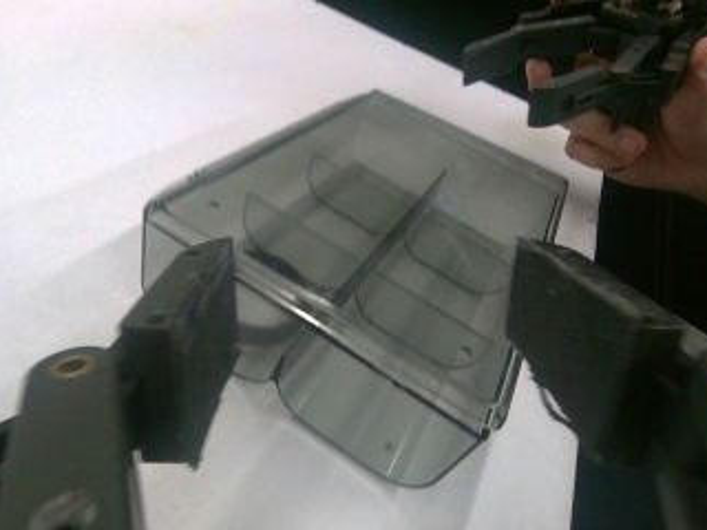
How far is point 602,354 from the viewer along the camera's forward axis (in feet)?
0.259

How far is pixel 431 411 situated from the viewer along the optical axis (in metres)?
0.133

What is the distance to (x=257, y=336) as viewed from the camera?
152mm

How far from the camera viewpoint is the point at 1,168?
0.203 m

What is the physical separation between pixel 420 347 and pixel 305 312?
0.082 meters

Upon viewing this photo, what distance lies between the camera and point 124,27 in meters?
0.355

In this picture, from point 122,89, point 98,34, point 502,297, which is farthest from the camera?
point 98,34

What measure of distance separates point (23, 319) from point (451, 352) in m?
0.165

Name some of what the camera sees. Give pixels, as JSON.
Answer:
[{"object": "box", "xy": [354, 266]}]

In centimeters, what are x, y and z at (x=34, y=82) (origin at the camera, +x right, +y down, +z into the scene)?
(-18.2, -10.4, 26.1)

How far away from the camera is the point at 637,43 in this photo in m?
0.277

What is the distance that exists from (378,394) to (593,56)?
28.6cm

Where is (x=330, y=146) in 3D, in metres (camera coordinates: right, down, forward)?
(-0.013, -0.065, 0.263)

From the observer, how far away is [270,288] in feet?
0.462

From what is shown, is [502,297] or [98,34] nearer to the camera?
[502,297]

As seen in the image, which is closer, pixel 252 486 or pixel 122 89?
pixel 252 486

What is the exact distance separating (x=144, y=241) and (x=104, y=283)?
40 mm

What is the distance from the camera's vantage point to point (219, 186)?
0.180 metres
